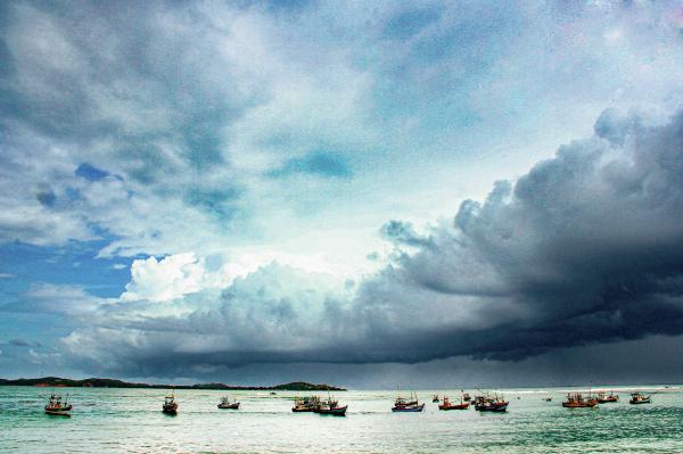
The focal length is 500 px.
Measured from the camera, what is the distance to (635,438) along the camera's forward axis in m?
70.4

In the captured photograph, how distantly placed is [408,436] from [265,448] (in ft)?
80.5

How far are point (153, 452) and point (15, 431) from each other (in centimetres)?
3634

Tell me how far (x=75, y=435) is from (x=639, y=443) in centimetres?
7922

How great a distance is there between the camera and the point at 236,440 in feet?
235

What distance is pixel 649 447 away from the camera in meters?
61.3

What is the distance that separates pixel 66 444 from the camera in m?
64.8

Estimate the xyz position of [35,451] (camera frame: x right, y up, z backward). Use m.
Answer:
(-35.67, -26.17, -58.91)

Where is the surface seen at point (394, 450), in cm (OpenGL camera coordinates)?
(644, -2714, -6141)

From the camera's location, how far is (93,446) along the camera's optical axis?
63.1 m

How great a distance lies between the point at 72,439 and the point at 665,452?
2959 inches

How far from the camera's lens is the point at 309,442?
70438mm

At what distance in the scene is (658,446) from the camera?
61906 mm

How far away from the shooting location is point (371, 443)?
226 ft

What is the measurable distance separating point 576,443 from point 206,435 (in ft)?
175

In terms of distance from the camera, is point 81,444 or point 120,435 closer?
point 81,444

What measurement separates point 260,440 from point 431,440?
79.9 ft

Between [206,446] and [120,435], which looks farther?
[120,435]

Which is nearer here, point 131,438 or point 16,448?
point 16,448

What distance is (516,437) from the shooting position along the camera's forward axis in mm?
73875

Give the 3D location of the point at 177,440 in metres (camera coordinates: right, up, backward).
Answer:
(-22.73, -29.57, -69.75)
